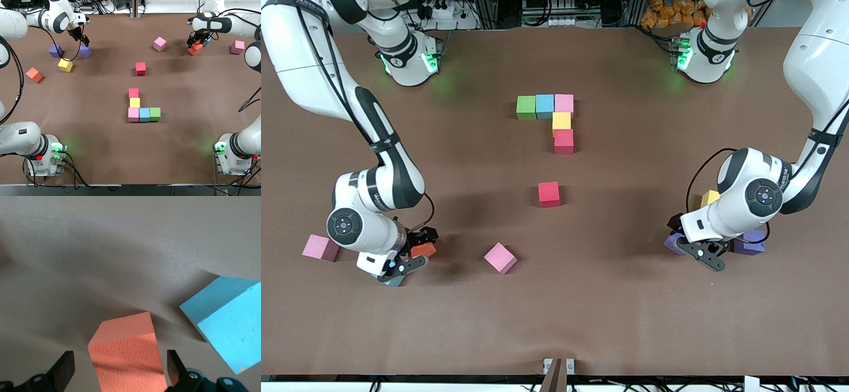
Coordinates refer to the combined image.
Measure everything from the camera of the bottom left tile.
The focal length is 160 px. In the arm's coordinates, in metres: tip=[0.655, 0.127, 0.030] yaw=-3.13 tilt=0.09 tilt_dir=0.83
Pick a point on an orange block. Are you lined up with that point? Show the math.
Orange block: pixel (126, 353)
Going straight down, the gripper lands at: (120, 352)
Error right in the image ≈ 0.008 m
Error up in the image ≈ 0.015 m
Image right, in the arm's axes = (cos(yaw), sin(yaw)) = (cos(-3.13), sin(-3.13)) = (-1.000, -0.012)
Image up, in the arm's axes = (-sin(yaw), cos(yaw)) = (0.012, -1.000)
Move = error right × image right + error up × image up = 0.008 × (-1.000, -0.012) + 0.015 × (0.012, -1.000) = (-0.008, -0.015) m
New position = tip + move = (0.655, 0.127) + (-0.008, -0.015) = (0.647, 0.112) m
Distance to move = √((-0.008)² + (-0.015)²) = 0.017 m
Lined up (within 0.02 m)? 0.017 < 0.02, so yes
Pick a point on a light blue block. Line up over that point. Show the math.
Light blue block: pixel (228, 322)
Going straight down, the gripper lands at: (120, 352)
Error right in the image ≈ 0.092 m
Error up in the image ≈ 0.042 m
Image right, in the arm's axes = (cos(yaw), sin(yaw)) = (cos(-3.13), sin(-3.13)) = (-1.000, -0.012)
Image up, in the arm's axes = (-sin(yaw), cos(yaw)) = (0.012, -1.000)
Move = error right × image right + error up × image up = 0.092 × (-1.000, -0.012) + 0.042 × (0.012, -1.000) = (-0.091, -0.043) m
New position = tip + move = (0.655, 0.127) + (-0.091, -0.043) = (0.564, 0.084) m
Distance to move = √((-0.091)² + (-0.043)²) = 0.101 m
Lined up before the move (within 0.02 m)? 0.101 ≥ 0.02, so no
